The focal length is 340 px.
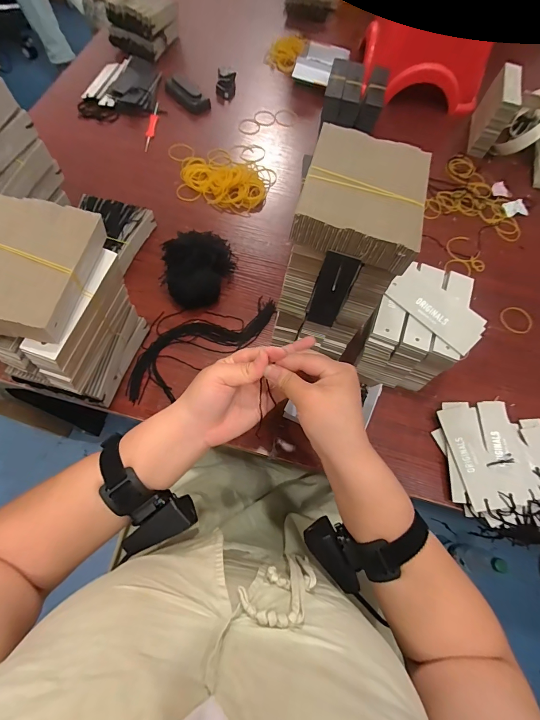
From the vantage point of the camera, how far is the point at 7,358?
1.158 feet

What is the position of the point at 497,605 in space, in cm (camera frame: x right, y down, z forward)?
(70.3, 75.7, 106.4)

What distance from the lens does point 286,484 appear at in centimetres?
66.2

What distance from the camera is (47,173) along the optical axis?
0.481m

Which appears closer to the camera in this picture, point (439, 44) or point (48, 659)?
point (48, 659)

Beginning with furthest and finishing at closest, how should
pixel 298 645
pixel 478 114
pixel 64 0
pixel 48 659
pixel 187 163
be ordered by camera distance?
pixel 64 0 > pixel 478 114 > pixel 187 163 > pixel 298 645 > pixel 48 659

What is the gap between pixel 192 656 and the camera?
0.200 meters

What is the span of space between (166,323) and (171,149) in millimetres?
373

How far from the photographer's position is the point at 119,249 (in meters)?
0.521

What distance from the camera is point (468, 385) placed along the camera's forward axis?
514mm

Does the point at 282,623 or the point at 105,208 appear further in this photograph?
the point at 105,208

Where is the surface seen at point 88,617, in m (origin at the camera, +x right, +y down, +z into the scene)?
(-0.115, 0.163, 0.218)

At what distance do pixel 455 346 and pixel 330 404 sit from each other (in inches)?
7.87

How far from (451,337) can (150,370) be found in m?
0.392

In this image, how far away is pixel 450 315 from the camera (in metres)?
0.418

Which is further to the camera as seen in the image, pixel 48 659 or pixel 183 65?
pixel 183 65

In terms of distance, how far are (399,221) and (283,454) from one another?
302 mm

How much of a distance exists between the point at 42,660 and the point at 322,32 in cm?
126.1

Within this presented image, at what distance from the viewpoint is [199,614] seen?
22.6 centimetres

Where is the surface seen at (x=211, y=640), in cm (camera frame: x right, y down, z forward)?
(-3.6, 17.2, 21.1)

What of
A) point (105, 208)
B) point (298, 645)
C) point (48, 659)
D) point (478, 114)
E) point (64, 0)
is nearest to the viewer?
point (48, 659)

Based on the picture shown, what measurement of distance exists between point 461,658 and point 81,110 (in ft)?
3.207

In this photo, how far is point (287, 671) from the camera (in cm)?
20.3
